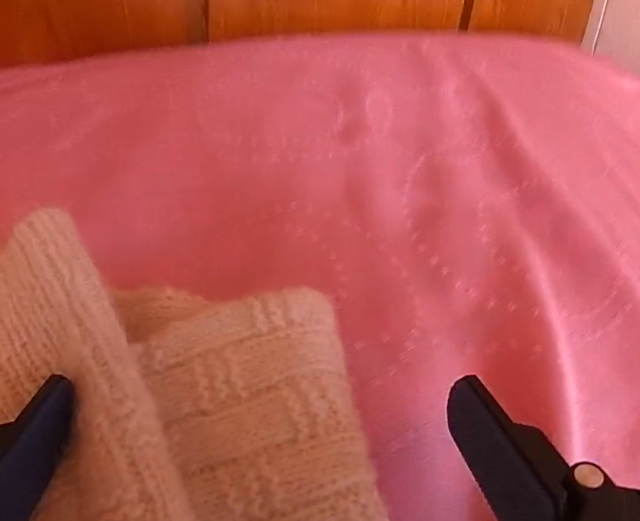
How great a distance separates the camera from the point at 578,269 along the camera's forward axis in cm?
20.8

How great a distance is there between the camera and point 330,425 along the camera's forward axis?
0.10 meters

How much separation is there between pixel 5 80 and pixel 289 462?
40.3 cm

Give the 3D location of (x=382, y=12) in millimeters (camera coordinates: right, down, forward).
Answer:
(87, -311, 505)

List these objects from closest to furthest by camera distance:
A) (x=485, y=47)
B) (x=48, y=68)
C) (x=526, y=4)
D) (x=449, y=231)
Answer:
(x=449, y=231) < (x=48, y=68) < (x=485, y=47) < (x=526, y=4)

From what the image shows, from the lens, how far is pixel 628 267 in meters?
0.22

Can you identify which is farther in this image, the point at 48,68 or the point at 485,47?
the point at 485,47

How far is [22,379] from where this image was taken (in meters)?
0.10

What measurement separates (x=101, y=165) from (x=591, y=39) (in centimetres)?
89.9

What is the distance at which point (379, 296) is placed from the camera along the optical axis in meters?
0.18

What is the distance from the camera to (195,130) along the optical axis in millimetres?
251

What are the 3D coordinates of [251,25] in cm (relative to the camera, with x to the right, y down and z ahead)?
(-7.0, -25.9, 44.3)

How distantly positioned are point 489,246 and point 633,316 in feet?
0.29

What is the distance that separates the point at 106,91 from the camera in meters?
0.28

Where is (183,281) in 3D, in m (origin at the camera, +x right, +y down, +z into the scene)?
(-0.052, 0.008, 0.167)

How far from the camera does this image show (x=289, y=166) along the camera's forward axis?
0.23 metres

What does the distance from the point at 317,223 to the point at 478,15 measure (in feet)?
1.84

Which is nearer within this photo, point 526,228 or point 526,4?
point 526,228

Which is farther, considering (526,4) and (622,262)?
(526,4)

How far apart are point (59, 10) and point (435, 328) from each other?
1.384 feet

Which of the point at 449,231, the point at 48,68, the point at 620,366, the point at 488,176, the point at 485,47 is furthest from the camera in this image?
the point at 485,47

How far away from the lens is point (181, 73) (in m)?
0.31

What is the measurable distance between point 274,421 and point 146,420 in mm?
31
